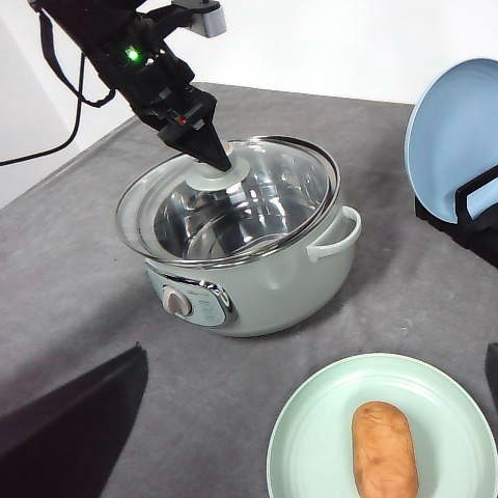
Which has more distance from the camera: the potato or the green plate? Return JSON.
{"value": "green plate"}

Does the steamer measure less than 100 mm from side to side? Return JSON.
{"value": false}

Range to the steamer (mm)? Roughly is fine. Return JSON.
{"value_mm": 473}

